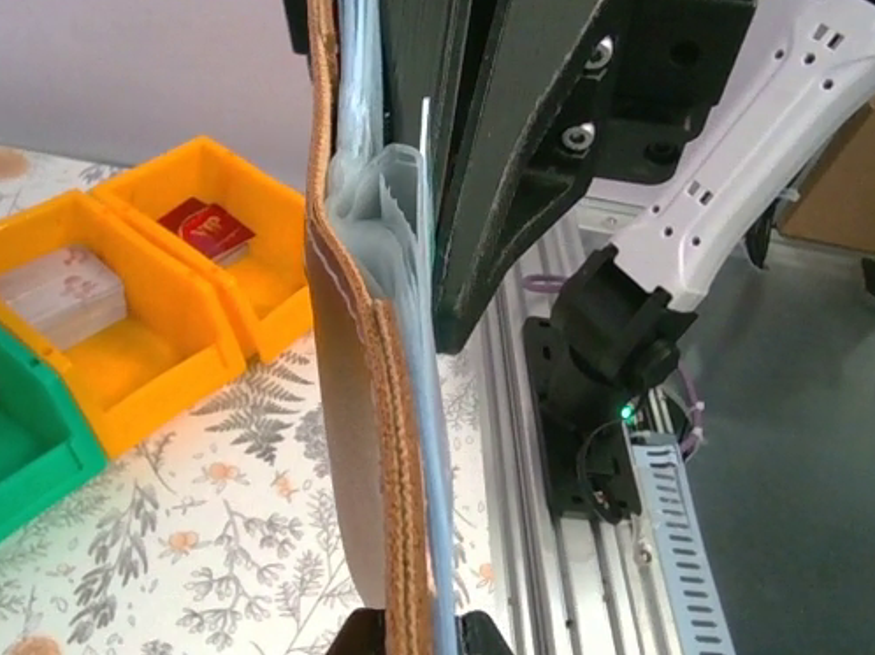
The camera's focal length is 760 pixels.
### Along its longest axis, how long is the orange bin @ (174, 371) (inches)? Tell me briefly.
Physically, the orange bin @ (174, 371) is about 7.3 in in length.

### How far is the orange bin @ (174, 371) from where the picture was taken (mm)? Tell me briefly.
Measured from the camera, the orange bin @ (174, 371) is 506 mm away.

